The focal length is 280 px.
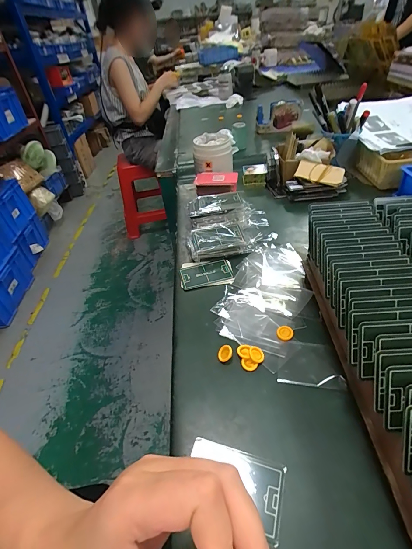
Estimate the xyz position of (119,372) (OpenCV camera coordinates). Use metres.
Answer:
(-0.365, 0.410, 1.195)

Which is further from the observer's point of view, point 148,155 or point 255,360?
point 148,155

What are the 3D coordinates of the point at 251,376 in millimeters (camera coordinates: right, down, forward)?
(53, 120, 334)

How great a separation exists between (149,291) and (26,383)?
2.243ft

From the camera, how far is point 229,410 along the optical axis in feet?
1.02

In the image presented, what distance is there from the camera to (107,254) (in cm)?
186.0

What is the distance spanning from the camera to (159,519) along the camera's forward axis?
12.3 cm

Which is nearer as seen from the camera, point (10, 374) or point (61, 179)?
point (10, 374)

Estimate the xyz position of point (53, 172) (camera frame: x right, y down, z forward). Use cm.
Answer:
(-119.4, -80.0, 222.9)

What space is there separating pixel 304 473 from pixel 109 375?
3.525 ft

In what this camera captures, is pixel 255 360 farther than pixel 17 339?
No

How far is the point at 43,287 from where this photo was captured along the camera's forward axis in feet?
5.46

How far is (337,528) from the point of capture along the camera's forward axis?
0.770 ft

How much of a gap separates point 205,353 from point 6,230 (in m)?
1.64

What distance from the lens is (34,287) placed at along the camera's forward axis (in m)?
1.67

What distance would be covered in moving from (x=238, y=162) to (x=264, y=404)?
25.79 inches

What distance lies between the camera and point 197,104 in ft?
4.61

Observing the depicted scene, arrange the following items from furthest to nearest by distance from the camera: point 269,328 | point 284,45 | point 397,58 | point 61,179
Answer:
1. point 61,179
2. point 284,45
3. point 397,58
4. point 269,328

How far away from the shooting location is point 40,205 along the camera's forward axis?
2026mm

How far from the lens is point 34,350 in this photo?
1316mm

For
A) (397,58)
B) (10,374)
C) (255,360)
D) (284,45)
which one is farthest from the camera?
(284,45)

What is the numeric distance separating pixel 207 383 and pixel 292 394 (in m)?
0.10

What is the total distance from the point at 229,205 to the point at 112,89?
133.5cm
